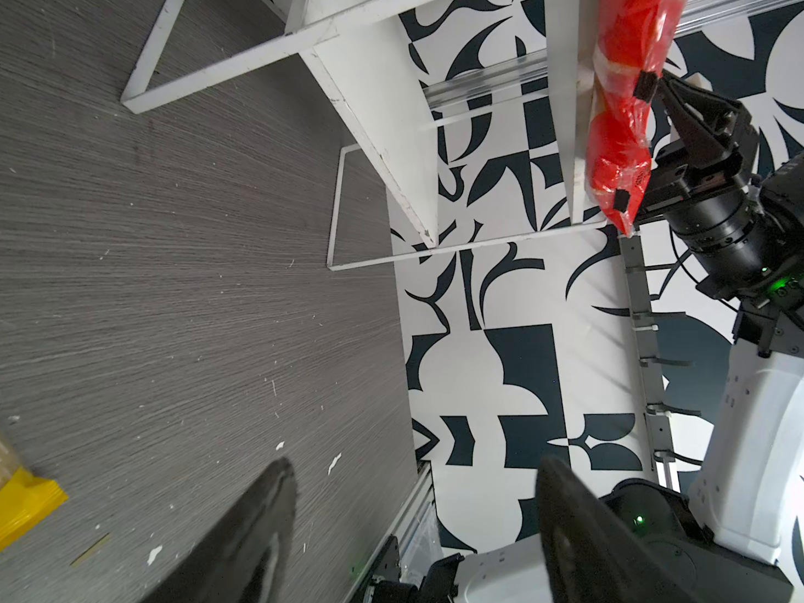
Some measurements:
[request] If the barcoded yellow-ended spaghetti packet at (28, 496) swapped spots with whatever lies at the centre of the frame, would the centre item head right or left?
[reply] Left
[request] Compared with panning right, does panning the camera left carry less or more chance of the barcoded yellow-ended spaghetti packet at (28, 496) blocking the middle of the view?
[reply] More
